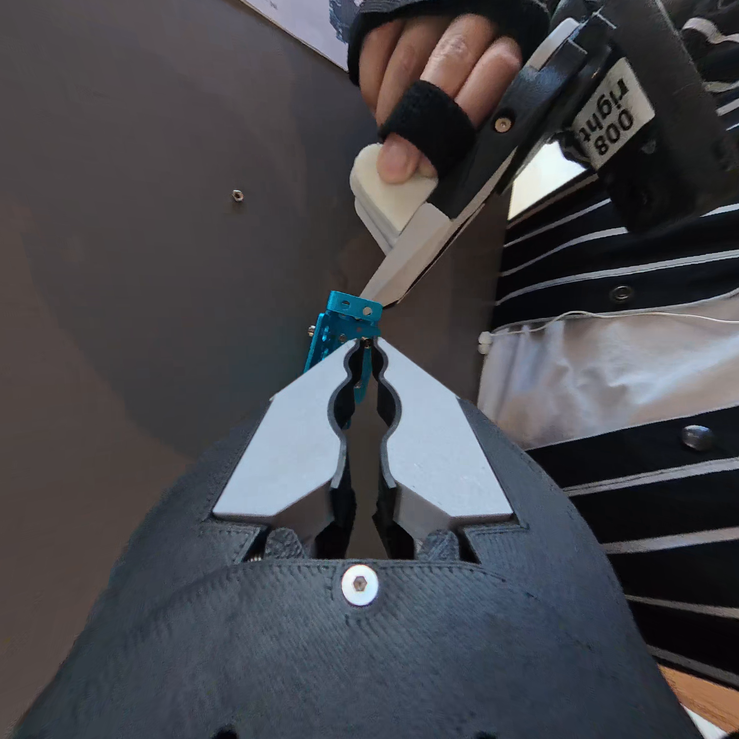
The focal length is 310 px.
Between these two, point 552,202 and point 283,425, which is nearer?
point 283,425

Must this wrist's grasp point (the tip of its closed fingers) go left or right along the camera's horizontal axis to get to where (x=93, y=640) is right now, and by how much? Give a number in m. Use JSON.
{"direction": "left", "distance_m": 0.042}

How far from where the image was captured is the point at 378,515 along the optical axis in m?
0.226

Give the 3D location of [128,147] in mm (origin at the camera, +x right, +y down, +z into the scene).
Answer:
(-111, -102, 142)

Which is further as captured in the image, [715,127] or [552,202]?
[552,202]

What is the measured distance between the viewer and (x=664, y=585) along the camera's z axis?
174 millimetres

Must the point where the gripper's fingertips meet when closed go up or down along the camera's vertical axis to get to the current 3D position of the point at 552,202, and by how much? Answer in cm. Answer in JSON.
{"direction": "up", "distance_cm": 15.4}

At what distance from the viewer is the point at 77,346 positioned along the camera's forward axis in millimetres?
133

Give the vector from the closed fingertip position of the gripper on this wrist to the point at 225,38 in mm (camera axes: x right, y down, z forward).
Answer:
(-76, -161, 12)

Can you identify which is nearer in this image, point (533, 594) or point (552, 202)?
point (533, 594)

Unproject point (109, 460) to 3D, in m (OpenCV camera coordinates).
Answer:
(-0.117, 0.041, 0.140)

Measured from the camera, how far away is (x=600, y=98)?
0.504 ft

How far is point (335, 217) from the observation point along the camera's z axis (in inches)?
8.06

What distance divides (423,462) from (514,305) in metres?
0.261

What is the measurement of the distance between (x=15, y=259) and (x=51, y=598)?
0.457 feet

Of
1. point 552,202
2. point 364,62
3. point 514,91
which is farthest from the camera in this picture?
point 552,202

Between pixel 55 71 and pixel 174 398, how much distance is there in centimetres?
14.4

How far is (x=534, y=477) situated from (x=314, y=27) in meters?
0.278

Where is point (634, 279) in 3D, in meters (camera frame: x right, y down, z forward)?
(0.195, -0.066, 0.228)

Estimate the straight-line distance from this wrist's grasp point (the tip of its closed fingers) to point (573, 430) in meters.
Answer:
0.175

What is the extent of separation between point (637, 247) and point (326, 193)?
0.233 m

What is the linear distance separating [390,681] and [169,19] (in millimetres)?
257

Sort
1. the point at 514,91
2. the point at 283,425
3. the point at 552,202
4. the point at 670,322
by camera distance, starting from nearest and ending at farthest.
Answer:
the point at 283,425 → the point at 514,91 → the point at 670,322 → the point at 552,202

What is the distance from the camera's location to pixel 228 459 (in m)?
0.077

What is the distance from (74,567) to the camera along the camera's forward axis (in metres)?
0.133

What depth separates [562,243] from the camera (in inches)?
10.95

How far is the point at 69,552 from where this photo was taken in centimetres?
13.2
